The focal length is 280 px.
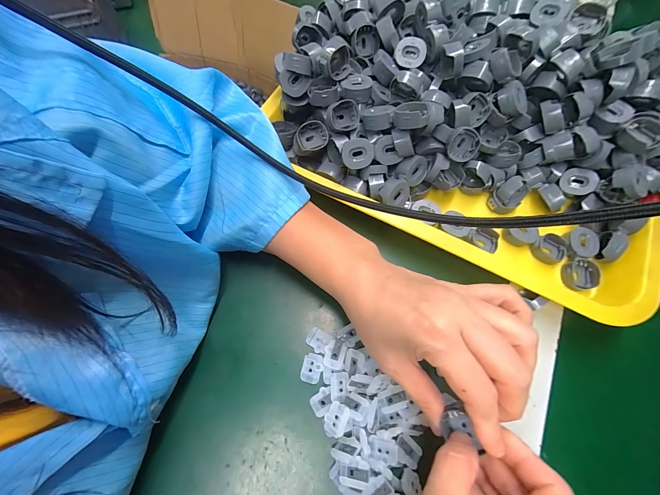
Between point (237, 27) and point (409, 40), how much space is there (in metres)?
0.906

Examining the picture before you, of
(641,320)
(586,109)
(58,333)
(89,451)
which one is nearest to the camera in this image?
(58,333)

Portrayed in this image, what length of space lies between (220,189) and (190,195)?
27mm

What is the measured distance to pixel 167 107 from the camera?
0.213 meters

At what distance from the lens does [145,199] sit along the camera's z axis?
0.151m

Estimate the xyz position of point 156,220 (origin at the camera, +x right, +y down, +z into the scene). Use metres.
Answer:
(-0.098, -0.015, 0.160)

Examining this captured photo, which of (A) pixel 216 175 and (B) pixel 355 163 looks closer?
(A) pixel 216 175

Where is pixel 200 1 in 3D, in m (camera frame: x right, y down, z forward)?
(-0.388, -0.739, 0.849)

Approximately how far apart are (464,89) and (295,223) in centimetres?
19.7

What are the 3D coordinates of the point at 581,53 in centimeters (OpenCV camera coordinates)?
(21.7, -16.7, 24.5)

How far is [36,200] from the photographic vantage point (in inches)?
4.64

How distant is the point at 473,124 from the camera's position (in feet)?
0.849

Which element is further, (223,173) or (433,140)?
(433,140)

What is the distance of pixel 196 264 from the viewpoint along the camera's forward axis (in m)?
0.203

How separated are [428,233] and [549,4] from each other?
9.32 inches

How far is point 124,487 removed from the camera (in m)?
0.171

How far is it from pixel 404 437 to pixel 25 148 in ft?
0.882

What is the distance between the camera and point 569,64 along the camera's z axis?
0.788 feet

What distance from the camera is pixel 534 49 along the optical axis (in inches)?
9.47

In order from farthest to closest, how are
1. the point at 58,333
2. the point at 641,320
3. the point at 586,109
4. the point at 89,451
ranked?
the point at 586,109 > the point at 641,320 > the point at 89,451 > the point at 58,333

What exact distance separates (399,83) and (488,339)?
0.221 meters

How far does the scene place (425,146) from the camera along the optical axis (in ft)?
0.890
